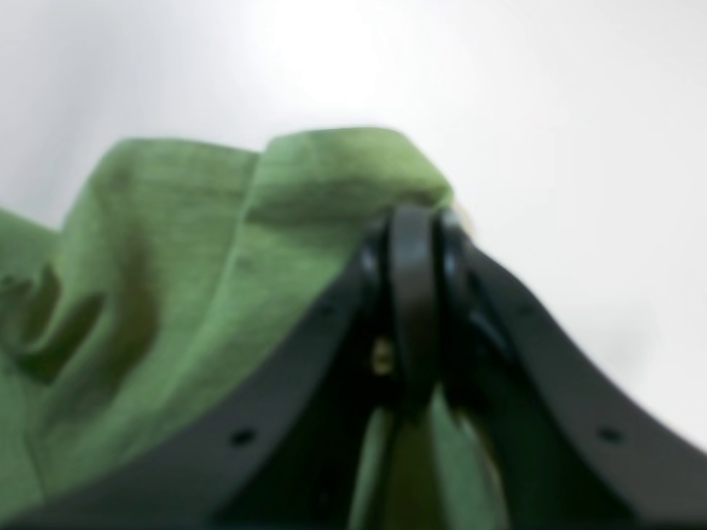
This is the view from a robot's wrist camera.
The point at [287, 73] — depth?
13.9cm
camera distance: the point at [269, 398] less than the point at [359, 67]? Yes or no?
yes
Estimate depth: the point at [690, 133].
10.6cm
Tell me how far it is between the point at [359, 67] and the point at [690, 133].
8.9cm
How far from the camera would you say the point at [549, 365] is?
6.6cm
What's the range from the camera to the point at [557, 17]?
11.7cm
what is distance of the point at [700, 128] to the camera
10.5cm
